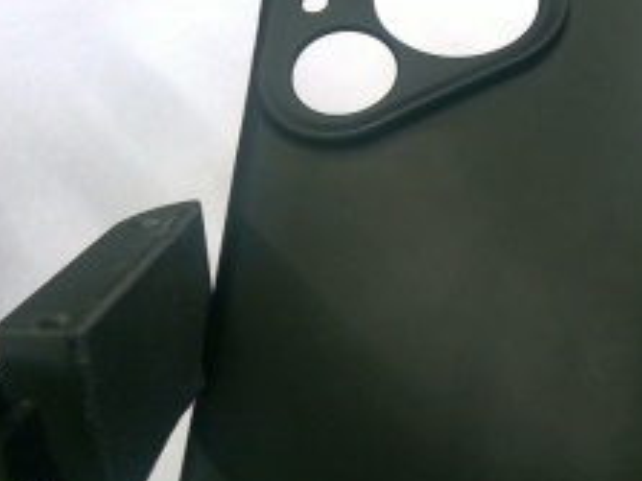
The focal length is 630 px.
lens-to-point at x=220, y=156 distance (centimeters) ... 28.3
the phone case seen at x=453, y=277 camera distance (centimeters) ... 8.7
camera-nearest of the point at x=274, y=136 and the point at x=637, y=396 ... point at x=637, y=396
